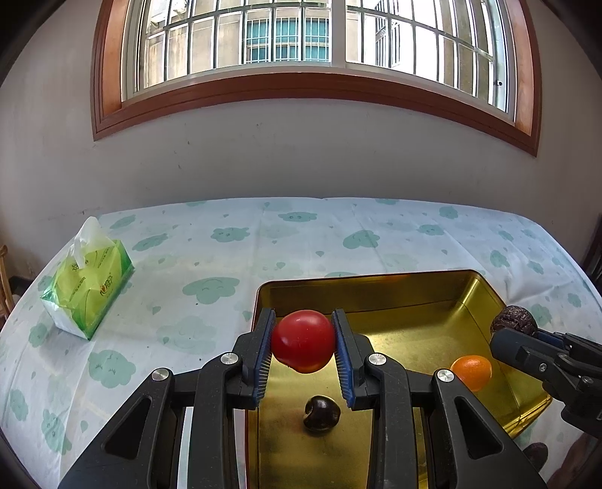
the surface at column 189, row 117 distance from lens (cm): 46.8
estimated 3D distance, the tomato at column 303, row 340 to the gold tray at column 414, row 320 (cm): 17.2
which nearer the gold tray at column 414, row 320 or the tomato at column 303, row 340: tomato
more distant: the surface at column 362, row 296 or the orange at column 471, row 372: surface at column 362, row 296
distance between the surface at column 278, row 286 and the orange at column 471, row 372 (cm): 18.3
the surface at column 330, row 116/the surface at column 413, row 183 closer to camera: surface at column 330, row 116
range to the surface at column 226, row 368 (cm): 7.3
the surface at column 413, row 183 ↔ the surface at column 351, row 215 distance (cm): 29.6
